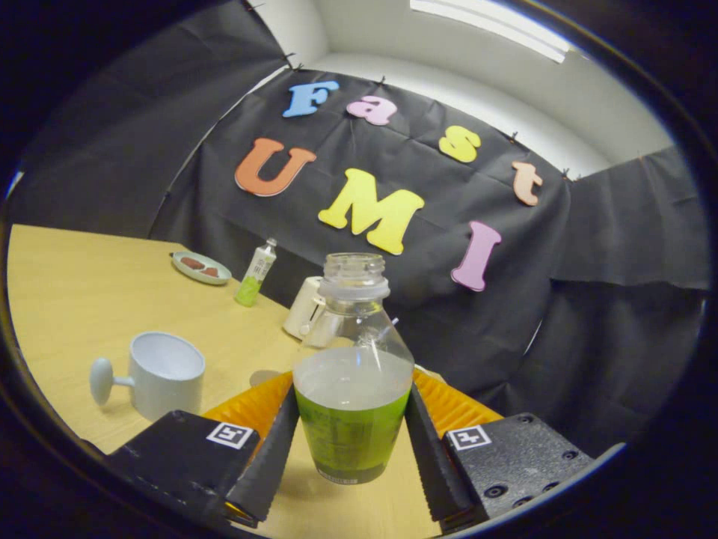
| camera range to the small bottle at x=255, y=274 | 585 mm |
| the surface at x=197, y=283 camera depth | 542 mm |
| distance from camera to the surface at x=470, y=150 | 930 mm |
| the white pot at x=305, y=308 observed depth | 532 mm |
